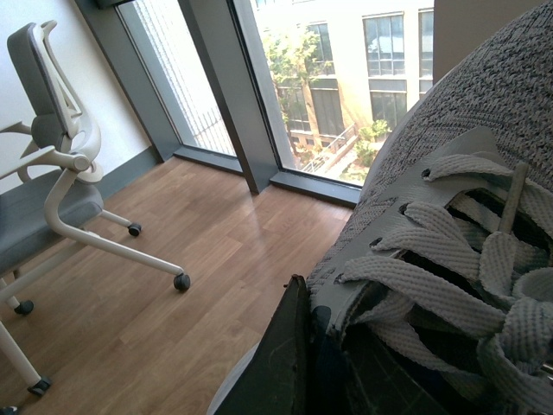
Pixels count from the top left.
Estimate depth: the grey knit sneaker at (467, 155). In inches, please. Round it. 4 in
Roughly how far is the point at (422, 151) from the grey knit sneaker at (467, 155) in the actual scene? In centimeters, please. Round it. 2 cm
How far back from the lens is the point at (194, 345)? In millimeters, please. 972 mm
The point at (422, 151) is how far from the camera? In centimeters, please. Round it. 12 cm
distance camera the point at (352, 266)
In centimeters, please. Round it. 7 cm
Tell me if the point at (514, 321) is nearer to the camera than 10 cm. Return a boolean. true
